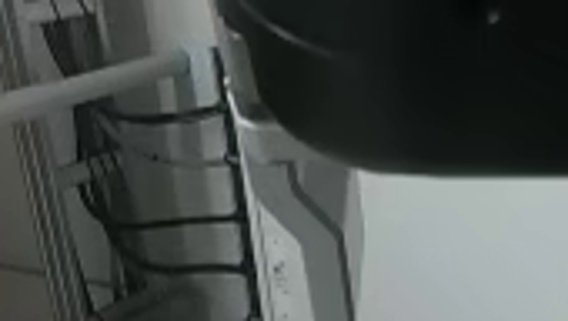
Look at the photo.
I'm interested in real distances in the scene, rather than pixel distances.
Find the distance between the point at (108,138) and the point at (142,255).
0.26 meters

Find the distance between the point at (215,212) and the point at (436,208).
0.68 meters

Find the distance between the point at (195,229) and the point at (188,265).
0.08 meters

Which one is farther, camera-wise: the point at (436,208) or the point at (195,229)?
the point at (195,229)

